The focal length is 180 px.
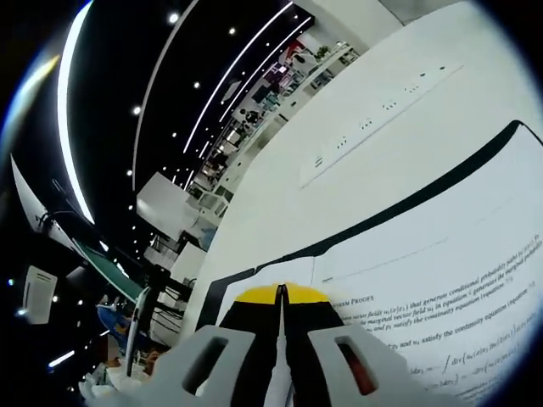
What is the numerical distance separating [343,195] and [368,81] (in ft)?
0.942

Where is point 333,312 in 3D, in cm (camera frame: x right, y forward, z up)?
(2.7, 7.4, -5.1)

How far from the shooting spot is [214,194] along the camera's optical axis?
2.993 metres

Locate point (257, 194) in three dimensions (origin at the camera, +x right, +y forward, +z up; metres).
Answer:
(-0.049, 0.423, 0.030)

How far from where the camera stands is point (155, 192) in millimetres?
3844

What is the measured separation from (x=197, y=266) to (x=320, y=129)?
6.190 ft

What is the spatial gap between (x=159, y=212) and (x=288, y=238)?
4539mm

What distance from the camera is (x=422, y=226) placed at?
71 mm

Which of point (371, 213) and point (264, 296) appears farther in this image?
point (371, 213)

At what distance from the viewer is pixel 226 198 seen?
301.7 cm

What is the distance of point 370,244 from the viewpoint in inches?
3.76

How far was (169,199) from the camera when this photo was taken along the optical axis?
3933 millimetres

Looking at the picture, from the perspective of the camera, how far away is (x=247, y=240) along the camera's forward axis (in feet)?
0.990

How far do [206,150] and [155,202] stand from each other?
251.2 centimetres

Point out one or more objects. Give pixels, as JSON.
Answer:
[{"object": "printed page", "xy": [441, 313]}]

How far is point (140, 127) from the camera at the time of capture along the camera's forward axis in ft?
7.377

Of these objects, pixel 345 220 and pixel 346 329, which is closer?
pixel 346 329
